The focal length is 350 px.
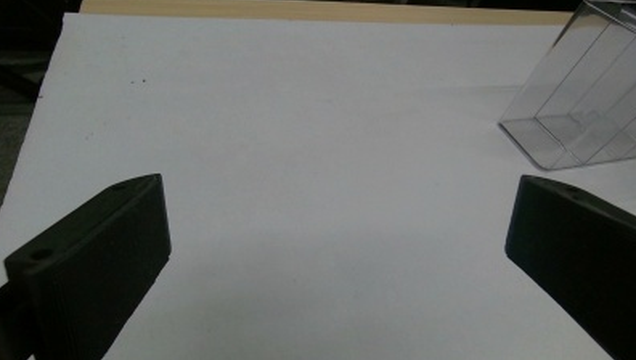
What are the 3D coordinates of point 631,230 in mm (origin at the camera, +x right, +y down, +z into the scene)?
(58, 9, 64)

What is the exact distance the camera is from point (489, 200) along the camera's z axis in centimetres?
24.8

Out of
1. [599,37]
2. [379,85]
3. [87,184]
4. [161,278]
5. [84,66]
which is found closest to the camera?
[161,278]

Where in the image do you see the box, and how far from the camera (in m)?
(585, 103), 0.264 m

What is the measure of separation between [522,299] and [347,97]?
194 millimetres

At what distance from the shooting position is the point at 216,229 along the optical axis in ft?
0.647

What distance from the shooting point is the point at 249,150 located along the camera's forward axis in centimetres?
24.0

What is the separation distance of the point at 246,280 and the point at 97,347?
0.118 meters

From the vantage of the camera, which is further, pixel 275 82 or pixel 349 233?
pixel 275 82

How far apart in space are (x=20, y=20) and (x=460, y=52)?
1.465m

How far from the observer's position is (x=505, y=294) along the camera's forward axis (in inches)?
7.92

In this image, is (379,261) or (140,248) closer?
(140,248)

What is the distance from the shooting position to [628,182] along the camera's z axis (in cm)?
28.6

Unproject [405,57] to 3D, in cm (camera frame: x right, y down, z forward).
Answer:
(9.0, -12.6, 36.0)

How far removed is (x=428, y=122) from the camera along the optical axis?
0.965ft

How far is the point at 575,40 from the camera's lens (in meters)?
0.250

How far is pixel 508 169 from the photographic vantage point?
273 mm

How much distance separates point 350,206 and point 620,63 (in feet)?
0.687
